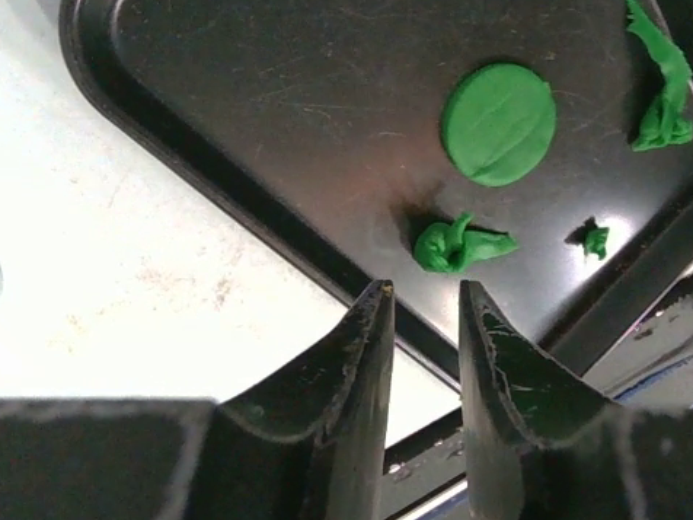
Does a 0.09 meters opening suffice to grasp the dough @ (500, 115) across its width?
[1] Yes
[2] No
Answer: 1
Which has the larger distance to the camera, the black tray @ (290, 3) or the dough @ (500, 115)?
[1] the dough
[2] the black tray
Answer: 1
